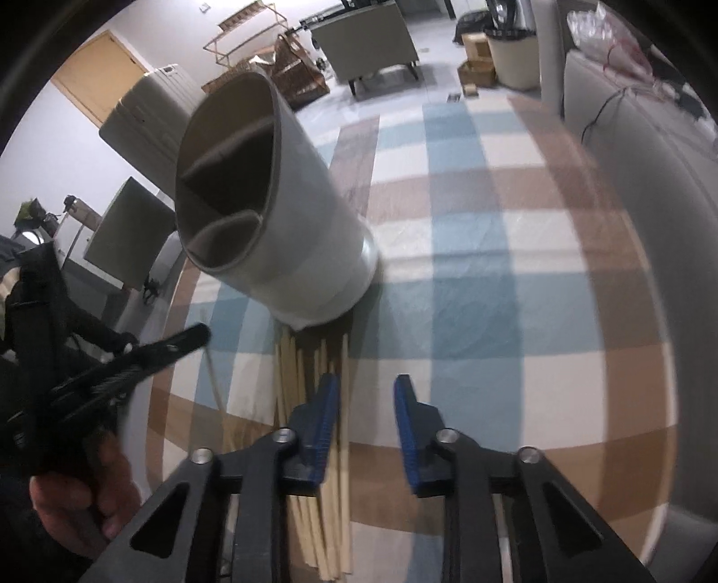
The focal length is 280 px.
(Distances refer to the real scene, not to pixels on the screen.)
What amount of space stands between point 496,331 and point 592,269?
0.099m

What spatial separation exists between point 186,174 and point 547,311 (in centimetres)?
28.3

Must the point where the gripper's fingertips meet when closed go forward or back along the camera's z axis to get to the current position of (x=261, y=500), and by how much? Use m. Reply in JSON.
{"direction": "back", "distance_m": 0.076}

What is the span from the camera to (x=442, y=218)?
0.232 m

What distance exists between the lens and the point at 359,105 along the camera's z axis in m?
1.100

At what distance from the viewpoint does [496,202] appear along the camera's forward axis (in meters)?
0.217

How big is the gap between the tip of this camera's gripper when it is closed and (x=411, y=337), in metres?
0.081

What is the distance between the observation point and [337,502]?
17.0 centimetres

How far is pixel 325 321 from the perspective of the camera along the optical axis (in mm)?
218

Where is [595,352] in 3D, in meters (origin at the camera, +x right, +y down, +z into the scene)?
(0.160, 0.029, 0.144)

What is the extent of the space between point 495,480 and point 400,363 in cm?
13.4

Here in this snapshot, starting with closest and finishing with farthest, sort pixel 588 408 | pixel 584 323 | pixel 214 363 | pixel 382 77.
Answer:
pixel 588 408 → pixel 584 323 → pixel 214 363 → pixel 382 77

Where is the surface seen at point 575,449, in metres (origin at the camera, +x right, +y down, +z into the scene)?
(0.137, 0.091, 0.126)

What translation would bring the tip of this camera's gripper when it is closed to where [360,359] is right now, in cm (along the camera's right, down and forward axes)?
(-0.6, 0.1, 8.0)

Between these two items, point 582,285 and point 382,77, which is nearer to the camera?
point 582,285

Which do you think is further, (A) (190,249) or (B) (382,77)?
(B) (382,77)

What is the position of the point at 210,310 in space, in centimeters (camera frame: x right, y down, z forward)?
(-19.5, -0.2, 30.6)

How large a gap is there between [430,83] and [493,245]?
1.344m

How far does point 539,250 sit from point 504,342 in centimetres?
8.3

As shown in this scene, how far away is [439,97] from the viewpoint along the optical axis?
35.81 inches

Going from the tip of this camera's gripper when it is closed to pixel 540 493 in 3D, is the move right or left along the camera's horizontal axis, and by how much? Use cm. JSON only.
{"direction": "right", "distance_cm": 4.5}

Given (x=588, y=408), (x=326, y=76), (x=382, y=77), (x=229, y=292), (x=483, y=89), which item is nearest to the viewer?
(x=588, y=408)

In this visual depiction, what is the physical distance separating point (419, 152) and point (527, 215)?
149mm

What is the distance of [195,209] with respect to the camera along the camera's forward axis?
0.568 feet

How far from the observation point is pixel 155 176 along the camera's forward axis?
71.1cm

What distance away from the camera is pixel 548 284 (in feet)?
0.574

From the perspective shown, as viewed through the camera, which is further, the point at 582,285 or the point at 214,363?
the point at 214,363
